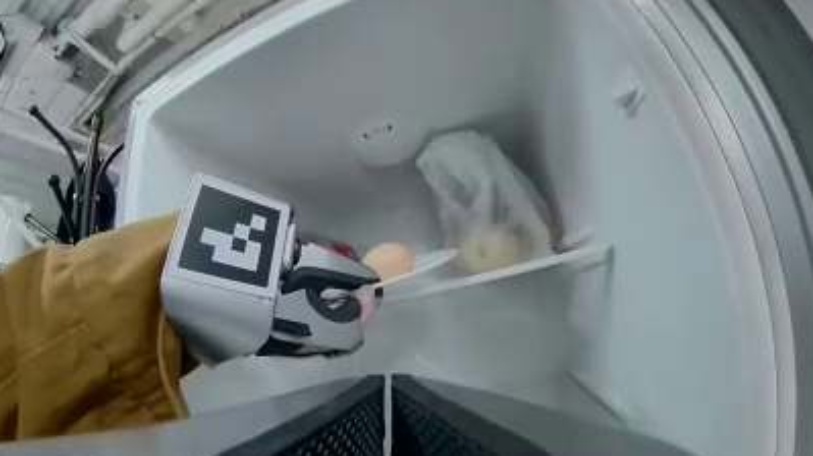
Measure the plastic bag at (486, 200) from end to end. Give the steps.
Physical span ≈ 18.0 cm
Edges: (463, 133), (509, 263)
Apparent span = sqrt((509 - 463)^2 + (263 - 133)^2) = 138 px
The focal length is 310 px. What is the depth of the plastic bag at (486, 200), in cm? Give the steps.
Depth = focal length * physical span / apparent span = 310 * 18.0 / 138 = 40.4 cm
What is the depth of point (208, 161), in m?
0.350
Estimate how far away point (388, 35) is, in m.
0.248
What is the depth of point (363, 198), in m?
0.575
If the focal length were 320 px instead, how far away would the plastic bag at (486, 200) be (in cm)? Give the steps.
Depth = focal length * physical span / apparent span = 320 * 18.0 / 138 = 41.7 cm
